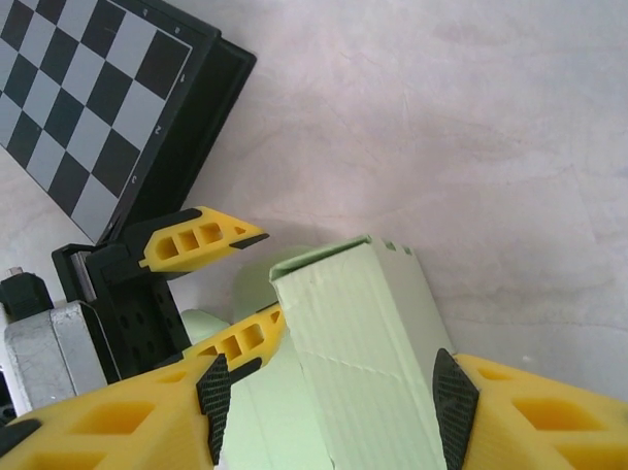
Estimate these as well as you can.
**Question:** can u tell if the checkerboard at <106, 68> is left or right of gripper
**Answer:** left

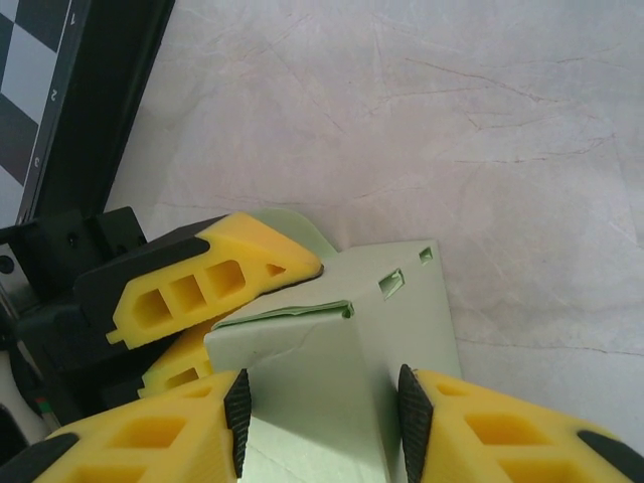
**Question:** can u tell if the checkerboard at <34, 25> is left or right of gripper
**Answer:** left

